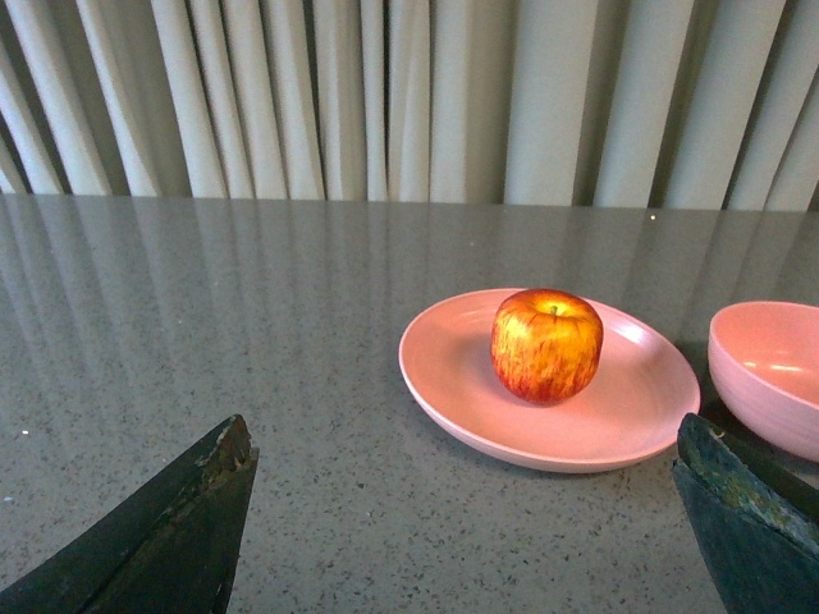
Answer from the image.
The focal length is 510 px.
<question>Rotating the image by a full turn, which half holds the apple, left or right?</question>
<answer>right</answer>
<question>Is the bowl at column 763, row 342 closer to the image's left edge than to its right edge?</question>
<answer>no</answer>
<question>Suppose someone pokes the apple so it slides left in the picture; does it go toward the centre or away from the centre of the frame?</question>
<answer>toward the centre</answer>
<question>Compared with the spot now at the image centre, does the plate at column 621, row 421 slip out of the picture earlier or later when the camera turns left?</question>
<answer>earlier</answer>
